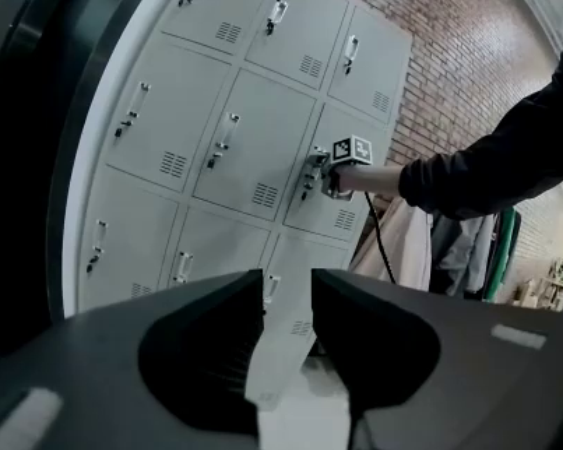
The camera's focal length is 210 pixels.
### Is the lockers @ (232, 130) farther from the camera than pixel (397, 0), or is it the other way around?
Pixel (397, 0)

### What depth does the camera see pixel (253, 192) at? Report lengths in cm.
63 centimetres

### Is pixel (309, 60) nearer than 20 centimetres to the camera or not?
No

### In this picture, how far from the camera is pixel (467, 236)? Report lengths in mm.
938 millimetres

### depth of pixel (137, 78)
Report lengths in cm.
46 centimetres

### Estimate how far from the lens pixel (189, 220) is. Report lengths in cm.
62 centimetres

